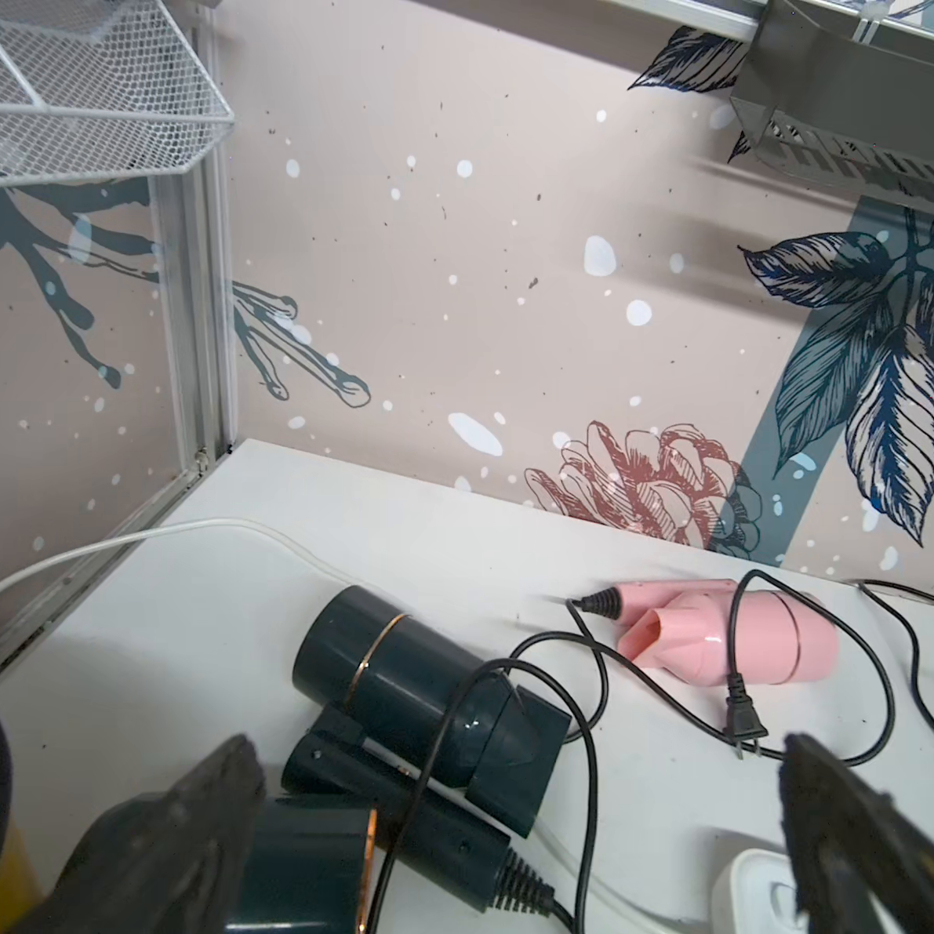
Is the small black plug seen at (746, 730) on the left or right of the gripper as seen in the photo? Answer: Right!
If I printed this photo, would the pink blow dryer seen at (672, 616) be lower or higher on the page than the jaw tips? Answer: In the photo, the pink blow dryer seen at (672, 616) appears higher than the jaw tips.
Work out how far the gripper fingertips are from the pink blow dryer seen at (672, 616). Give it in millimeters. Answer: Something like 306 millimeters.
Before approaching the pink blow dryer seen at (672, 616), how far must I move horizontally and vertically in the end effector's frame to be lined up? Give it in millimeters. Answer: The in-plane displacement from the gripper axis to the pink blow dryer seen at (672, 616) amounts to 112 millimeters to the right and 174 millimeters down.
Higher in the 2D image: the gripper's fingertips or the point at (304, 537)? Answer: The point at (304, 537) is higher in the 2D image.
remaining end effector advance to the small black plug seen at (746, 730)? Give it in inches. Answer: 7 inches or so.
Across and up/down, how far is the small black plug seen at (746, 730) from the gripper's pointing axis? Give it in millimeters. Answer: It's 160 millimeters to the right and 234 millimeters down.
